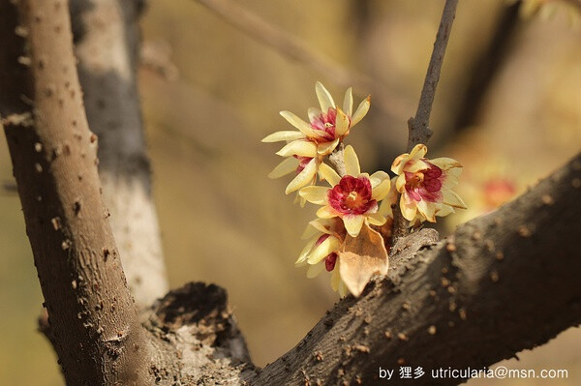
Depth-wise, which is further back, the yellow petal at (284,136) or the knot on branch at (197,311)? the knot on branch
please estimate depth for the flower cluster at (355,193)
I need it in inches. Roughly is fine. 10 inches
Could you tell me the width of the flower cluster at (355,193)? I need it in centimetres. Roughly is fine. 5 centimetres
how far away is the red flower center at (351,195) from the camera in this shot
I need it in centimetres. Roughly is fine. 27 centimetres
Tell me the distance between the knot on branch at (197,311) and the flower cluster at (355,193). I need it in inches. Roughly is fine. 3 inches
